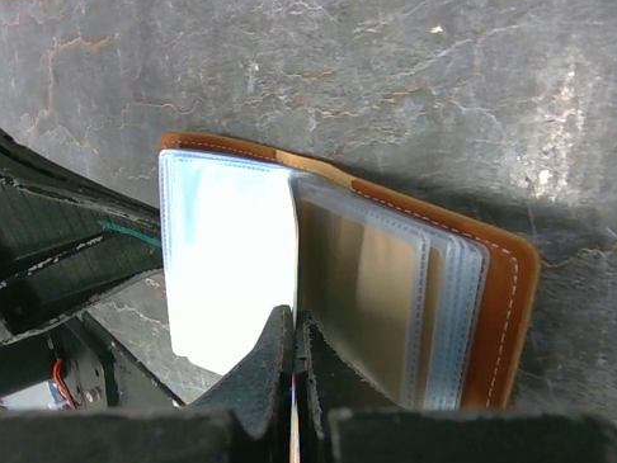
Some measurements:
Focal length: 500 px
* **lens-to-surface at <249, 221> distance:** 17.9 cm
* **front-most of the surface at <14, 288>, the surface at <479, 288>:** The surface at <479, 288>
* **depth at the surface at <325, 56>:** 15.4 cm
